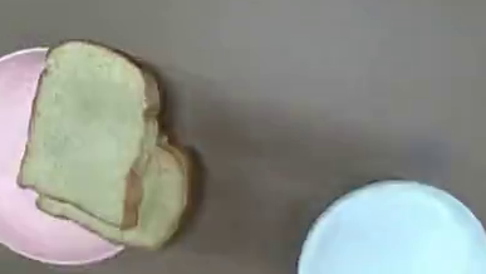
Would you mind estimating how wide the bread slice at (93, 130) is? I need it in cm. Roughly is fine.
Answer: 11 centimeters
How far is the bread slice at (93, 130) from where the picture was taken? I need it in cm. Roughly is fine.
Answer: 41 centimeters
